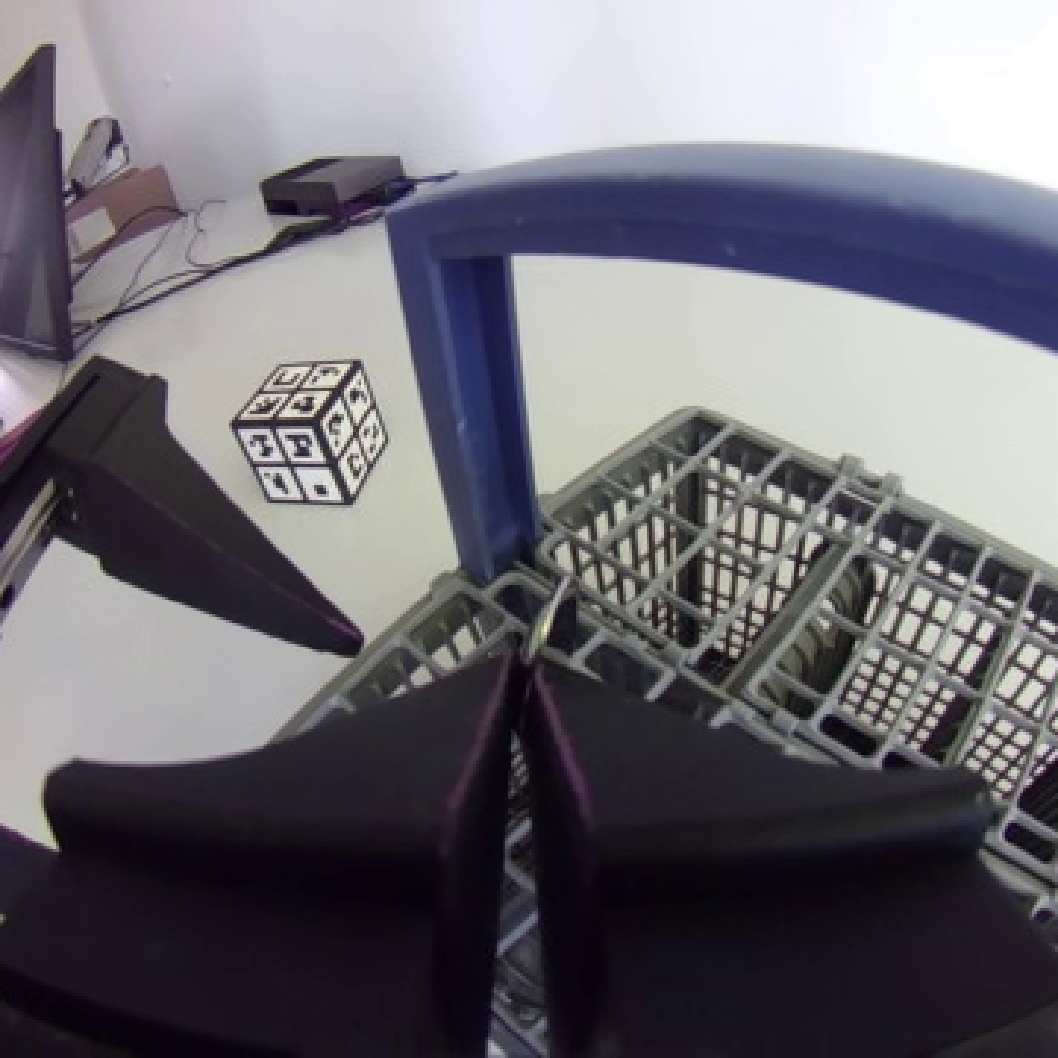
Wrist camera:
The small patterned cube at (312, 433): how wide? That'd be about 8.1 centimetres.
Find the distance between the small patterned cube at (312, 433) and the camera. Approximately 33.8 centimetres.
